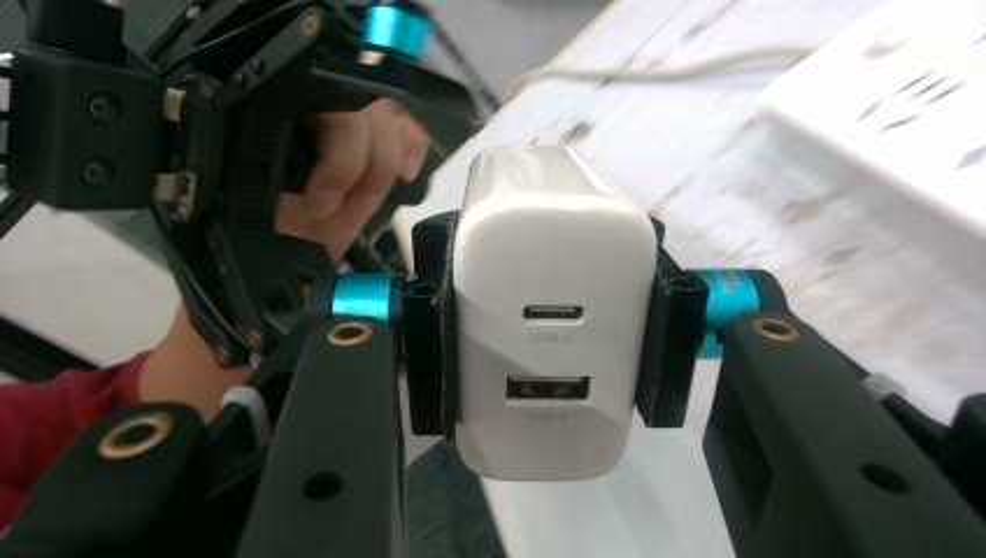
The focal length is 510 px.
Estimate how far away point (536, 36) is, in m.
1.743
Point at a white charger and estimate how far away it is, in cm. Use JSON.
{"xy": [556, 238], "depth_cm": 8.1}
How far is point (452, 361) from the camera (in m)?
0.089
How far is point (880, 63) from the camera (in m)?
0.183
